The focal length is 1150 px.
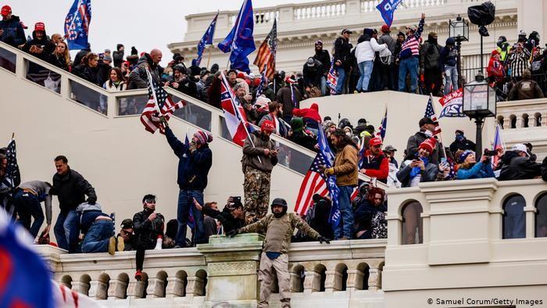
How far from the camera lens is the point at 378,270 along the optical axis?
13.0 metres

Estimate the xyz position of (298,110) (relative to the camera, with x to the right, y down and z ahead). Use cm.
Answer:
(48, -82, 2164)

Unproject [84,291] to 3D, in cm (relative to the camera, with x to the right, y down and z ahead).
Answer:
(-243, 176, 1474)

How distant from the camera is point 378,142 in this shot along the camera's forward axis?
57.3ft

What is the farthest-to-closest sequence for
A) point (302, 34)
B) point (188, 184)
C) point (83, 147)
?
point (302, 34)
point (83, 147)
point (188, 184)

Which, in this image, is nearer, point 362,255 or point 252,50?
point 362,255

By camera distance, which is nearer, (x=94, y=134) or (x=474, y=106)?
(x=474, y=106)

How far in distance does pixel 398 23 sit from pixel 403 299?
40000mm

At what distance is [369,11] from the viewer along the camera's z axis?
176ft

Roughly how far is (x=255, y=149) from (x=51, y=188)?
323 centimetres

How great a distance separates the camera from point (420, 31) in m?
25.9

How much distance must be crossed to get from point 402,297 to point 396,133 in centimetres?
1293

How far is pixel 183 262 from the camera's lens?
14188mm

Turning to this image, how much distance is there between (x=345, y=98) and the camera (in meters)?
25.8

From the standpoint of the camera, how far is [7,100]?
22.0 meters

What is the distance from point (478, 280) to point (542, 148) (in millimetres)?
8769

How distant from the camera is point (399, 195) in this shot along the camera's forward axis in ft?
41.6

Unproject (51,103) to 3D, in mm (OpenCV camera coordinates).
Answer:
(-4200, -956, 21750)

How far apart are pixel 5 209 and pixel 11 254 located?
1405cm

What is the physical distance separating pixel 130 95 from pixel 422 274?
1009 cm

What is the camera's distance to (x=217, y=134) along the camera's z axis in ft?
66.3

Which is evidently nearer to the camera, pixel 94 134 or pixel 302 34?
pixel 94 134

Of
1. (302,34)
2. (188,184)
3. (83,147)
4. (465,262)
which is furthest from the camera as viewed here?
(302,34)
